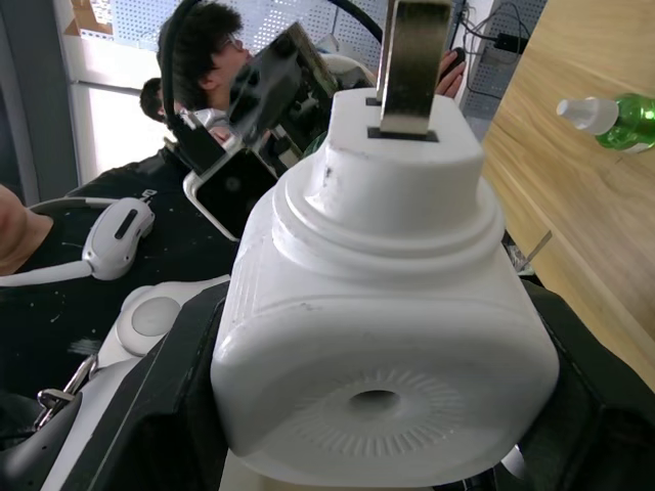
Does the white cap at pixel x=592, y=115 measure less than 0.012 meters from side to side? no
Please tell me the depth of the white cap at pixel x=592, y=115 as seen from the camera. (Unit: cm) The depth is 33.5 centimeters.
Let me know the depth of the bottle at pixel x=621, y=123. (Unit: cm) 33.5 centimeters.
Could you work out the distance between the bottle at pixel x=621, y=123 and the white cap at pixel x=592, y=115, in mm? Approximately 26 millimeters.
